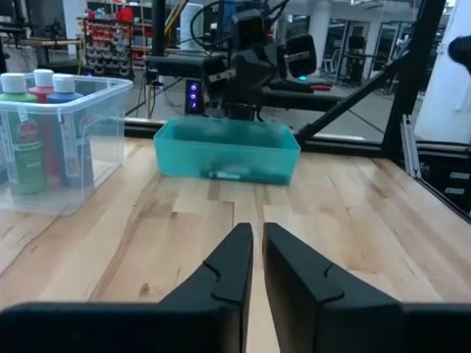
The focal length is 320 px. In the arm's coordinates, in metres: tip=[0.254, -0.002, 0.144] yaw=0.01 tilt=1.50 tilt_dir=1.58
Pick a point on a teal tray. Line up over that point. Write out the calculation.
Teal tray: at (212, 148)
Spot straight below the gripper: below the image
Offset right in the image ~ -0.033 m
Offset up in the image ~ 0.425 m
Image right, in the arm's axes = (cos(yaw), sin(yaw)) = (cos(0.01), sin(0.01)) = (1.000, 0.010)
Image up, in the arm's axes = (-sin(yaw), cos(yaw)) = (-0.010, 1.000)
Move = offset right * image right + offset up * image up = -0.033 * (1.000, 0.010) + 0.425 * (-0.010, 1.000) = (-0.037, 0.425) m
Target = tip + move = (0.254, -0.002) + (-0.037, 0.425) = (0.217, 0.423) m
Distance to move = sqrt((-0.037)**2 + 0.425**2) = 0.427 m
Lined up before the move (within 0.02 m)? 0.427 >= 0.02, so no
